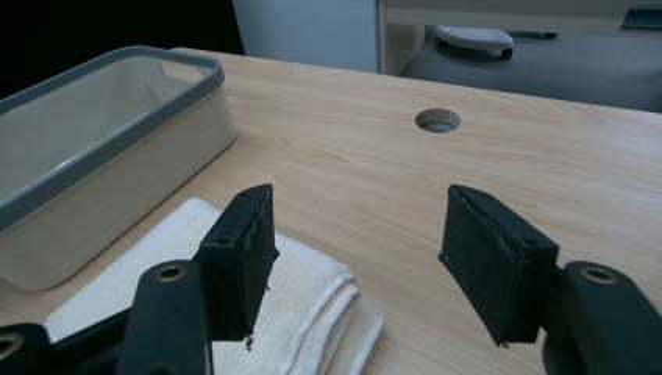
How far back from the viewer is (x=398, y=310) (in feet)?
0.750

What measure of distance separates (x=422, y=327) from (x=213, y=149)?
10.71 inches

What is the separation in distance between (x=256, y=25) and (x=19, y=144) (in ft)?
4.483

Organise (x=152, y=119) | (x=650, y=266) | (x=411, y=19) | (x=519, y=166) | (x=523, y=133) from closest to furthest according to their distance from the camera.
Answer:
1. (x=650, y=266)
2. (x=152, y=119)
3. (x=519, y=166)
4. (x=523, y=133)
5. (x=411, y=19)

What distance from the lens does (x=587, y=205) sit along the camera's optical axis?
0.273 meters

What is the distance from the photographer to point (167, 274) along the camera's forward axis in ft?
0.222

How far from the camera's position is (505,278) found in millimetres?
72

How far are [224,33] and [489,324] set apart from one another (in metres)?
1.539

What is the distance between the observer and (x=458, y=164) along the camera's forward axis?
325 millimetres

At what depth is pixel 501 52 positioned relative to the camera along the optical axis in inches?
65.86

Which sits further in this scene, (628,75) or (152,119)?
(628,75)

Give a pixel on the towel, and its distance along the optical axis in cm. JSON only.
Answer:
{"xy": [305, 305], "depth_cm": 18.4}

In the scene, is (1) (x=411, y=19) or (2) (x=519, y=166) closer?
(2) (x=519, y=166)

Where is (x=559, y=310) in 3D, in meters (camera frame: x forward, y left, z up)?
(0.066, -0.045, -0.024)

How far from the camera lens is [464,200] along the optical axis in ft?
0.301

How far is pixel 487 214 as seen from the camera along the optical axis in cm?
8.2

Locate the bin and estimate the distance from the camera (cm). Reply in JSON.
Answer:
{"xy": [102, 157], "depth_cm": 26.4}

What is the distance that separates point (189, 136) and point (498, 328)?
0.323 meters

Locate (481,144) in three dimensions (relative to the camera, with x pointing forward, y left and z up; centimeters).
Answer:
(34.2, -15.3, 4.3)
